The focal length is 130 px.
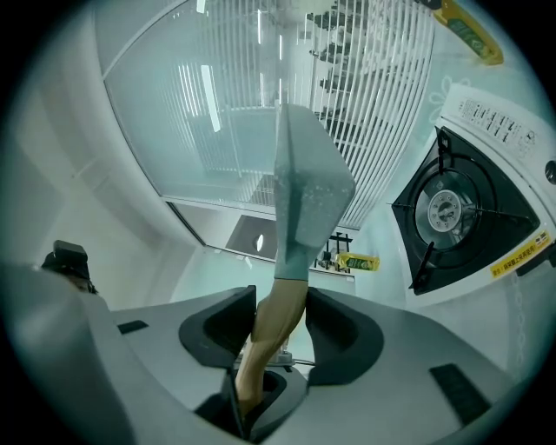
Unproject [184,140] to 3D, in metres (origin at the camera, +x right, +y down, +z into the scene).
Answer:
(-0.491, -0.424, 0.515)

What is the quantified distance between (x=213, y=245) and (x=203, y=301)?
6.249 feet

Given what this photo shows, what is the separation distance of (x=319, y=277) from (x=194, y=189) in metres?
1.533

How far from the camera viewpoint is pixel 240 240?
2.188m

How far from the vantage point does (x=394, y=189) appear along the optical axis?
1.193 feet

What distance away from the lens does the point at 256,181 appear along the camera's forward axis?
66.0cm

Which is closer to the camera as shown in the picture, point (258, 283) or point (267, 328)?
point (267, 328)

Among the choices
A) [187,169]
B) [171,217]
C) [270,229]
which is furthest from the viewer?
[270,229]

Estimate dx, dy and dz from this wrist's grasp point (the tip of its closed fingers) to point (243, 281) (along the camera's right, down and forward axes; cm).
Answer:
(-42.9, 62.9, 133.4)

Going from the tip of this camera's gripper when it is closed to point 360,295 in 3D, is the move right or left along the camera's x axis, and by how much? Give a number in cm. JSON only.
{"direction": "right", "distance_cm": 33.3}

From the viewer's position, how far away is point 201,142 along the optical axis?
20.69 inches

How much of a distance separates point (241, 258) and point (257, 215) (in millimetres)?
966

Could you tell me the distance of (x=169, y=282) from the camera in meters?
1.616

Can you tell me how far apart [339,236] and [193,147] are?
2272 millimetres

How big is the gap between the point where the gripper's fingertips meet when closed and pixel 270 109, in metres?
0.538

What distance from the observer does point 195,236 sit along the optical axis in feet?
4.920

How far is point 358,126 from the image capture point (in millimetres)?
352

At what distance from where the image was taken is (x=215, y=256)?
62.77 inches

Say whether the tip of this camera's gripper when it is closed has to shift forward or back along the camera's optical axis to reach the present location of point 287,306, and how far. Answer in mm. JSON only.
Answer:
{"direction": "back", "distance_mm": 21}

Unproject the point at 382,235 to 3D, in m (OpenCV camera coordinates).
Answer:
(0.356, 0.044, 0.391)

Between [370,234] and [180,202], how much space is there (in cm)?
130.3

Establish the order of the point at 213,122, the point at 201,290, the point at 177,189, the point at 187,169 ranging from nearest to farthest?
the point at 213,122
the point at 187,169
the point at 177,189
the point at 201,290

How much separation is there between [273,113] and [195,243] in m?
1.881

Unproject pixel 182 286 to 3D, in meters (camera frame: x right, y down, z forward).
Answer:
(-1.279, 0.818, 1.368)

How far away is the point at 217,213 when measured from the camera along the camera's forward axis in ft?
6.840

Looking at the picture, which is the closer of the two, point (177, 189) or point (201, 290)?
point (177, 189)

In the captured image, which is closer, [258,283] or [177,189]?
[177,189]
